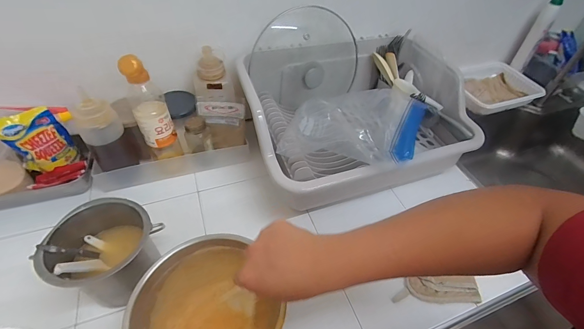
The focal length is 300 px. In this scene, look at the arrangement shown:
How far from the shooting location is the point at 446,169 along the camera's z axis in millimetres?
679

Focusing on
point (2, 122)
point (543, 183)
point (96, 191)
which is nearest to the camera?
point (2, 122)

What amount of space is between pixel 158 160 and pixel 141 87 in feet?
0.590

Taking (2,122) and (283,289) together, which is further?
(2,122)

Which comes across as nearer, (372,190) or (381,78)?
(372,190)

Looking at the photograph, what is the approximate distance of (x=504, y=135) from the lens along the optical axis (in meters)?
0.925

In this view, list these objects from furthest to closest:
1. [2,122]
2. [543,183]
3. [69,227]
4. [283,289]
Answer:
[543,183]
[2,122]
[69,227]
[283,289]

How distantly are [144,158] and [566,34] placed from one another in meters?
1.272

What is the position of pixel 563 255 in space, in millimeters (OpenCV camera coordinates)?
(205, 69, 209)

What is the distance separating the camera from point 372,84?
80.2cm

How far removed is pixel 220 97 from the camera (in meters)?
0.636

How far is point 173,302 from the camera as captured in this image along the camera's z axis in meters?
0.430

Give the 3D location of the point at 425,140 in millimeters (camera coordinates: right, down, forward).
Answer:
(326, -57, 705)

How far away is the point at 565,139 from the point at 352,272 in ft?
3.650

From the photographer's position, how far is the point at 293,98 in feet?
2.470

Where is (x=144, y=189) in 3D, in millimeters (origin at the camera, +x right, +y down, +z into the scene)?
(-302, 53, 642)

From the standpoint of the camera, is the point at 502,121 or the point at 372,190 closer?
the point at 372,190

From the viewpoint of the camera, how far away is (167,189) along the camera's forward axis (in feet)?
2.109

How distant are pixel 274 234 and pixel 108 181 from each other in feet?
1.616

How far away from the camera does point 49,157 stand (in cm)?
59.0

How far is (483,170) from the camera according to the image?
40.37 inches

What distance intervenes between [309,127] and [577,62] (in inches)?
37.19

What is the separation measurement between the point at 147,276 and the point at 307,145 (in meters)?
0.372
